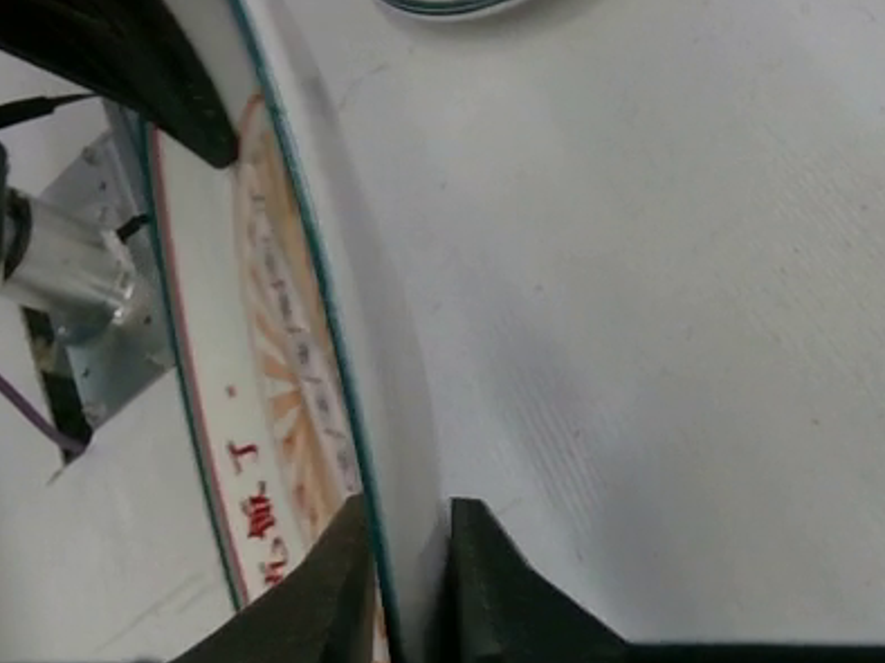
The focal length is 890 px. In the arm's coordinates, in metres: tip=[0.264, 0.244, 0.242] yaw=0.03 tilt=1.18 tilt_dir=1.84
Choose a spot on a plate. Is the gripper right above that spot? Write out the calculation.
Plate: pixel (286, 351)
Going straight down, the gripper lands at: (719, 580)
Error right in the image ≈ -0.054 m
Error up in the image ≈ 0.048 m
Image right, in the arm's axes = (cos(yaw), sin(yaw)) = (cos(0.03), sin(0.03)) = (1.000, 0.030)
Image up, in the arm's axes = (-sin(yaw), cos(yaw)) = (-0.030, 1.000)
Move = error right × image right + error up × image up = -0.054 × (1.000, 0.030) + 0.048 × (-0.030, 1.000) = (-0.055, 0.046) m
Goal = tip + move = (0.264, 0.244) + (-0.055, 0.046) = (0.209, 0.290) m
Distance to move = √((-0.055)² + 0.046²) = 0.072 m
Lined up (within 0.02 m)? 0.072 ≥ 0.02, so no
